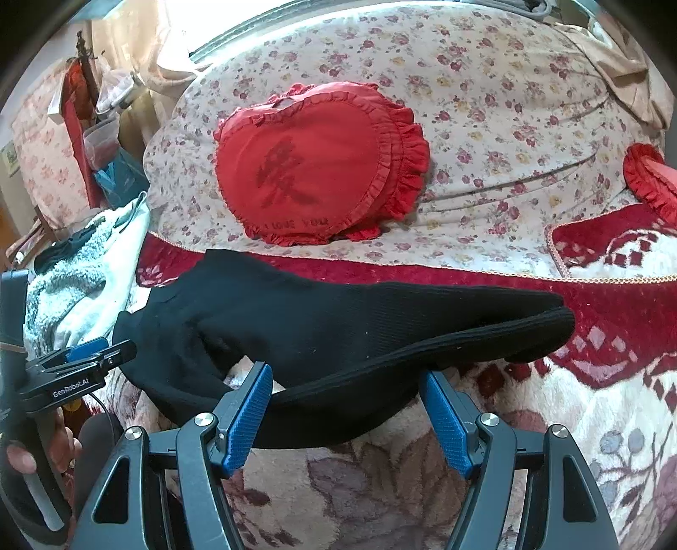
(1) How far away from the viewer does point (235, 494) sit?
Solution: The camera is 17.9 centimeters from point (235, 494).
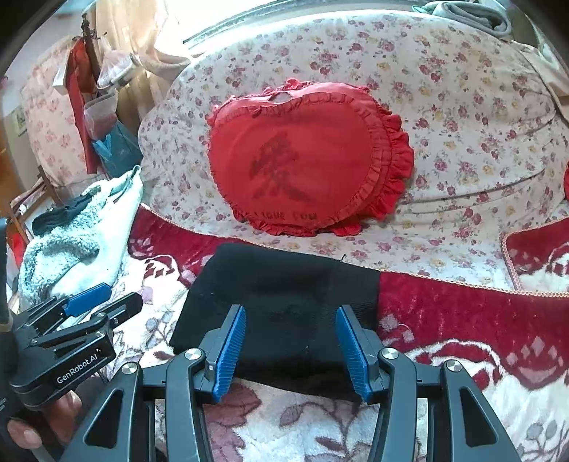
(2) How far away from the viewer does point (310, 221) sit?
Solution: The camera is 42.9 centimeters from point (310, 221).
